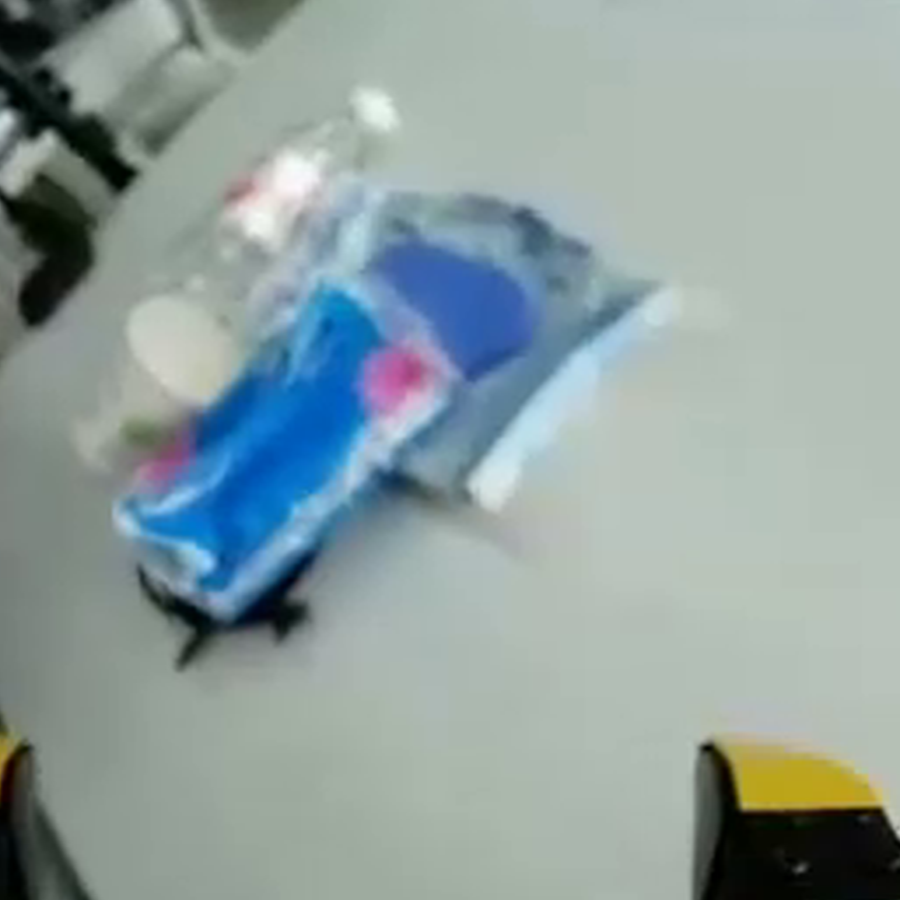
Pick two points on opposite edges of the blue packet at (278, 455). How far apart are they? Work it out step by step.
True size ≈ 13.9 cm
Endpoints: (158, 586), (405, 318)
Size in pixels = √((405 − 158)² + (586 − 318)²) = 364 px
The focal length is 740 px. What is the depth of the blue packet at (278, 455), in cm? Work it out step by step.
Distance = focal length × true size ÷ size in pixels = 740 × 13.9 ÷ 364 = 28.3 cm
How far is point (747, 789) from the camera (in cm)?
8.4
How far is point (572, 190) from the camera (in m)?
0.319
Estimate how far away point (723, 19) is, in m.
0.322
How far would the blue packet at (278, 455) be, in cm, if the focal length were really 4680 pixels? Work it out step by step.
Distance = focal length × true size ÷ size in pixels = 4680 × 13.9 ÷ 364 = 178.7 cm
